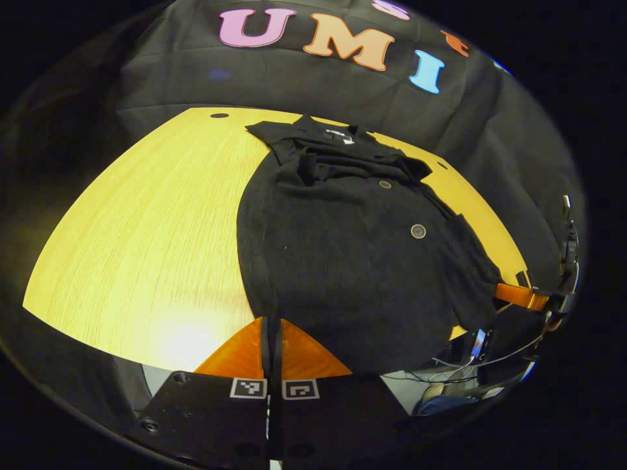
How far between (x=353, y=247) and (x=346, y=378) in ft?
0.501

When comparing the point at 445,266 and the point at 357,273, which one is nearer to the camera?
the point at 357,273

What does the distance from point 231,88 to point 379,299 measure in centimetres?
87.5

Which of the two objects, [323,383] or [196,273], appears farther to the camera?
[196,273]

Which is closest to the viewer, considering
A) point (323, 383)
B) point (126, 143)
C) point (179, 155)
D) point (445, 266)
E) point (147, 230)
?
point (323, 383)

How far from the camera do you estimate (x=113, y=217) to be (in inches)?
5.89

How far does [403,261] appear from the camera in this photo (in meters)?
0.213

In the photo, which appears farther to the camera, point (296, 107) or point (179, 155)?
point (296, 107)

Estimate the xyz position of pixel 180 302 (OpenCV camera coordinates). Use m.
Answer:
(-0.099, 0.060, 0.127)

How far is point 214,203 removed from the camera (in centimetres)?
20.7

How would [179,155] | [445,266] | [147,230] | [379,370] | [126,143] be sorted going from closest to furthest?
[379,370] → [147,230] → [445,266] → [179,155] → [126,143]

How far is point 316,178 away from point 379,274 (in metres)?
0.156

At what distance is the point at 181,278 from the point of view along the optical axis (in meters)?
0.140

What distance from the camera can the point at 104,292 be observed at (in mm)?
100

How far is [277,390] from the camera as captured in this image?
2.43 inches

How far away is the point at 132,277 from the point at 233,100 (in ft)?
2.673

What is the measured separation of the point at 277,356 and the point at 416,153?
79.2 cm

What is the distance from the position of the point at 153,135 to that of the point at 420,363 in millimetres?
602

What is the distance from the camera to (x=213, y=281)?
149 mm

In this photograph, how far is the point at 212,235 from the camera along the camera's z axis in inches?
7.03

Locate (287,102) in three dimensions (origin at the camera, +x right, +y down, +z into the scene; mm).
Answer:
(-71, -588, 648)

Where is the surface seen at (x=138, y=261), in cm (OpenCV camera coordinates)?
(-15.2, 2.7, 13.3)

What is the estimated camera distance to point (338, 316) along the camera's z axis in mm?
156
